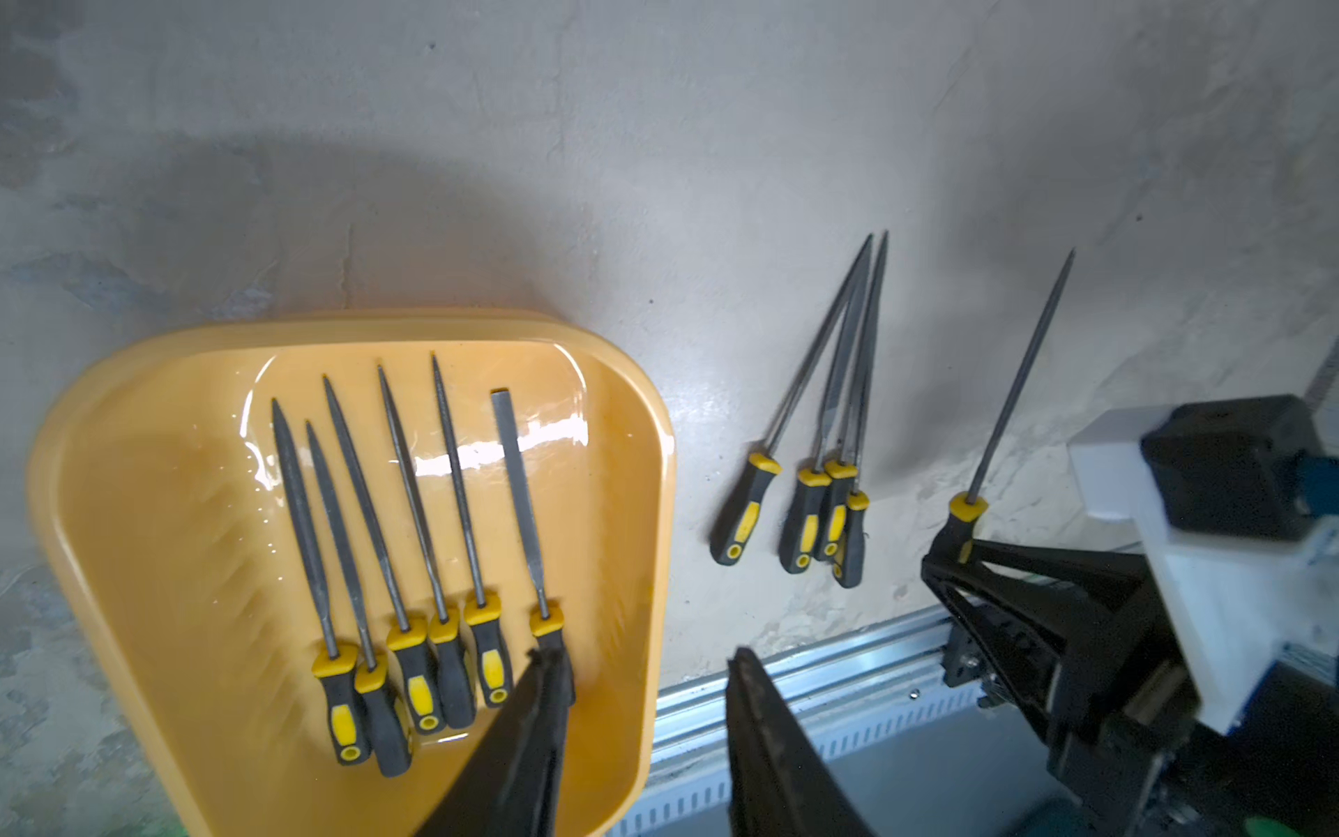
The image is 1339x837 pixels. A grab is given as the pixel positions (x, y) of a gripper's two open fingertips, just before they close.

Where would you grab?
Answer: [[771, 526], [874, 529]]

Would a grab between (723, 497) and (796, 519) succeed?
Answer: No

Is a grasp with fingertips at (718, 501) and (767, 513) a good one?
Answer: Yes

